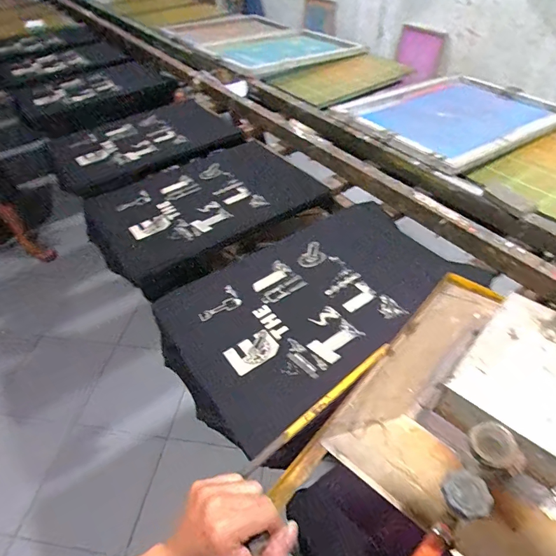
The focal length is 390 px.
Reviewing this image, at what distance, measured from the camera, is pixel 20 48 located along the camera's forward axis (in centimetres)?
206.3

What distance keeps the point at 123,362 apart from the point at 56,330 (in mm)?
385

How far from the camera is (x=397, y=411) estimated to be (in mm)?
537

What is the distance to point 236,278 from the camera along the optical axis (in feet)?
2.887

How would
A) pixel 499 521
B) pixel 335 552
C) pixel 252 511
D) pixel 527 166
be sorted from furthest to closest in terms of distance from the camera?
pixel 527 166 → pixel 335 552 → pixel 499 521 → pixel 252 511

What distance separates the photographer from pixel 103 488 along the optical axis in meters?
1.509

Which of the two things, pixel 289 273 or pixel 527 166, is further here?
pixel 527 166

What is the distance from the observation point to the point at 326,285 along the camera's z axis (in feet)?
2.817

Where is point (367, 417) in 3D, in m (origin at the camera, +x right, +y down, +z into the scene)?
(0.126, 0.196, 0.557)

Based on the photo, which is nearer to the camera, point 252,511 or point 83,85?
point 252,511

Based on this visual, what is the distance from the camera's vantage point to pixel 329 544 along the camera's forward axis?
532mm

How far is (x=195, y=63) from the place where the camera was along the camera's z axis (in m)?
1.832

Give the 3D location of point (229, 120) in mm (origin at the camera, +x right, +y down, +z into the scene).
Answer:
(-209, -676, 1695)

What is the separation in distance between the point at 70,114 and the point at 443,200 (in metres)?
1.679

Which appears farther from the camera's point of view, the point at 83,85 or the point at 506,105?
the point at 83,85

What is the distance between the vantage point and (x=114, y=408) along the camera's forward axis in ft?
6.024

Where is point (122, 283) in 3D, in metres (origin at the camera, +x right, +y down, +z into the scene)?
(-0.819, 0.028, 2.080)

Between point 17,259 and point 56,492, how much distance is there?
4.241ft

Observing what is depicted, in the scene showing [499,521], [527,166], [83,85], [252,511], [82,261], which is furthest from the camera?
[82,261]

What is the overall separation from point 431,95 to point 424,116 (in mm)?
143

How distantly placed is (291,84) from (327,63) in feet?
1.071

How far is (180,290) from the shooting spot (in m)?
0.870

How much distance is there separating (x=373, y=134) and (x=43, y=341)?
1769mm
